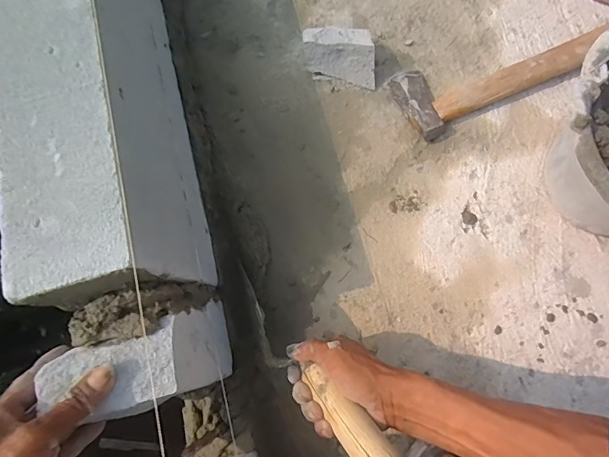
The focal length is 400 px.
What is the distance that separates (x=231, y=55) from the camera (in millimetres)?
637

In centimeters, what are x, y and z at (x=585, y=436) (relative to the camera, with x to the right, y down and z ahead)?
(21.3, 15.7, 28.6)

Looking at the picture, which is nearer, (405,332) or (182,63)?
(405,332)

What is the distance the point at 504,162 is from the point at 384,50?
255mm

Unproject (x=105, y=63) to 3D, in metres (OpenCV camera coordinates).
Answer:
(-0.177, -0.149, 0.377)

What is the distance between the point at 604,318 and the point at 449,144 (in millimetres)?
301

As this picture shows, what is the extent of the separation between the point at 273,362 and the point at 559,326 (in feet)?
1.169

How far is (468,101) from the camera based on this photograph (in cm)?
54.1

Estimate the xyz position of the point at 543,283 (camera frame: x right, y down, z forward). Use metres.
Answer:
(0.311, 0.071, 0.491)

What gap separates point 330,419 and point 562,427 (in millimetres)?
197

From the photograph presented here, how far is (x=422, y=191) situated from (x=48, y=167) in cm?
41.8

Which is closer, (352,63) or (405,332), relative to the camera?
(405,332)

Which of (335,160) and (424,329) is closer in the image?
(424,329)

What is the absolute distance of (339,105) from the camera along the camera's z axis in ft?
1.943

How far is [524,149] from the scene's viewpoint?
0.540 meters

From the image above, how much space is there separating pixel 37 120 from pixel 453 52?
1.781 feet

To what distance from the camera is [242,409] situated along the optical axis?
1.495 feet

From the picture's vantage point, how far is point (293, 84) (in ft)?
1.983

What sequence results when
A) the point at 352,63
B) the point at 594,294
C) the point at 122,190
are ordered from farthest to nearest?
the point at 352,63 → the point at 594,294 → the point at 122,190

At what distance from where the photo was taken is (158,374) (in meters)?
0.336

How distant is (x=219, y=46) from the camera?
643mm

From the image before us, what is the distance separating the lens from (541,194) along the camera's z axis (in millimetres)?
516

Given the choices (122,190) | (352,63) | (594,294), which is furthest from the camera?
(352,63)
